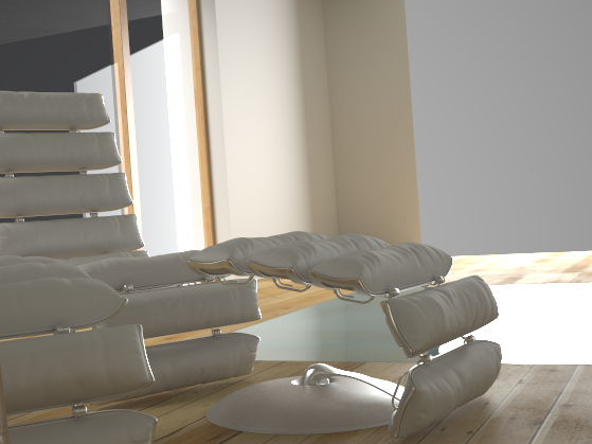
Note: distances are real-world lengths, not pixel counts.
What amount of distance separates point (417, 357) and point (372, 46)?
5.53 metres

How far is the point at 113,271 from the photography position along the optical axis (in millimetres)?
2544

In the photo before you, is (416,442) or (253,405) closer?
(416,442)

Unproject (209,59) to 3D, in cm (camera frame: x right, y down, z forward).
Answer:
(-60, -112, 645)

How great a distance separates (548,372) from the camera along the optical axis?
266 centimetres

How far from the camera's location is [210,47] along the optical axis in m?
6.44

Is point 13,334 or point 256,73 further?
point 256,73

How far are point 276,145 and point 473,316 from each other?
16.8 ft

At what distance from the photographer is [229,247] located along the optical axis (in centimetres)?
218

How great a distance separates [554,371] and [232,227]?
3.98m

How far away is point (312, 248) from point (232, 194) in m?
4.35

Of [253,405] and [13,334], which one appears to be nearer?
[13,334]

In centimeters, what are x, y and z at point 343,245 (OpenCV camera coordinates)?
(12, 6, 232)

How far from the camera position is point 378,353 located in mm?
3153

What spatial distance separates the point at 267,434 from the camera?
2.11 meters

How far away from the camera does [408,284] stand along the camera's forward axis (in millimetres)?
2210

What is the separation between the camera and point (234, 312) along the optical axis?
268 cm

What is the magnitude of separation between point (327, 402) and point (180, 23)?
4.51m

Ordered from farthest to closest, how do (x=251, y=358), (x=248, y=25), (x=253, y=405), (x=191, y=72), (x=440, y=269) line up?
(x=248, y=25)
(x=191, y=72)
(x=251, y=358)
(x=440, y=269)
(x=253, y=405)

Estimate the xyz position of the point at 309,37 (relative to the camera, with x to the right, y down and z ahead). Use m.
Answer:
(0.11, -1.57, 8.02)

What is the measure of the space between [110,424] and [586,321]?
2377mm

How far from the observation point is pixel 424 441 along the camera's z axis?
78.1 inches

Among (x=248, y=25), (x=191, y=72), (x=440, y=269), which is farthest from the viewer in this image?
(x=248, y=25)
